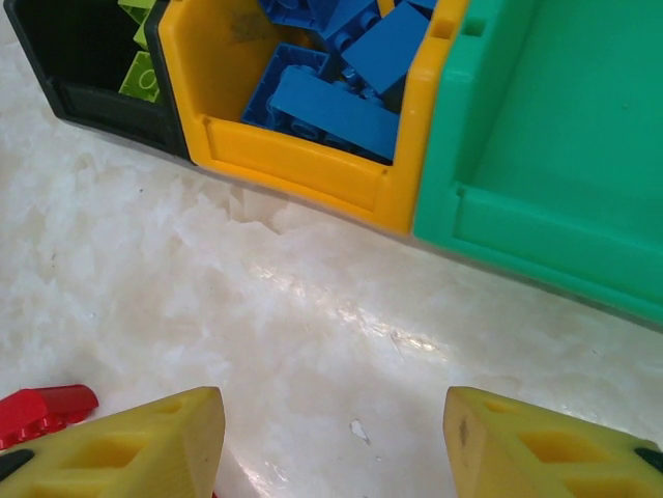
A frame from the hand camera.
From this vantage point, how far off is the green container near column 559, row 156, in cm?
About 18 centimeters

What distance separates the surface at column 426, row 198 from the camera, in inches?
About 6 inches

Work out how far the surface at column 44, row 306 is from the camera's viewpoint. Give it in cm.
About 27 centimeters

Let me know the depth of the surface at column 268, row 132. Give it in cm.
About 18 centimeters

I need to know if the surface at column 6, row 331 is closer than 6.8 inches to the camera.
Nope

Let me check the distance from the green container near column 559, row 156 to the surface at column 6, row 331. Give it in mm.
About 348 millimeters

